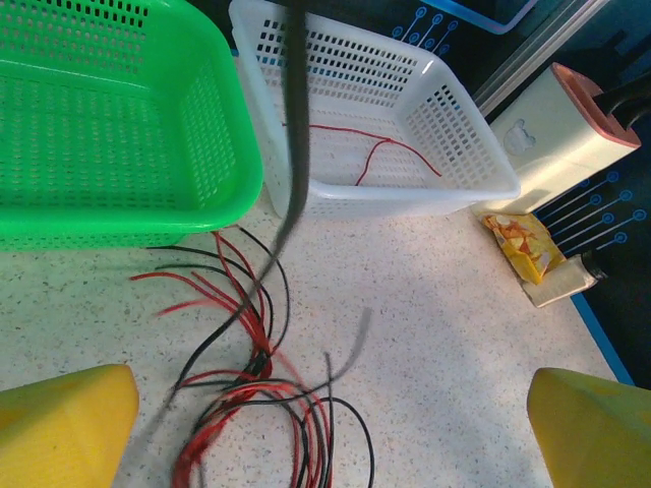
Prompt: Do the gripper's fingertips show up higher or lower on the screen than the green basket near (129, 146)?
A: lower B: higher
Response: A: lower

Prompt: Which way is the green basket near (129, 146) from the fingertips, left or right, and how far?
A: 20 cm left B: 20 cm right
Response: A: 20 cm left

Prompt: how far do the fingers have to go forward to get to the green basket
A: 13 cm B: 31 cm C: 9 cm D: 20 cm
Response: B: 31 cm

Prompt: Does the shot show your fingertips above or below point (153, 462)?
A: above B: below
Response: A: above

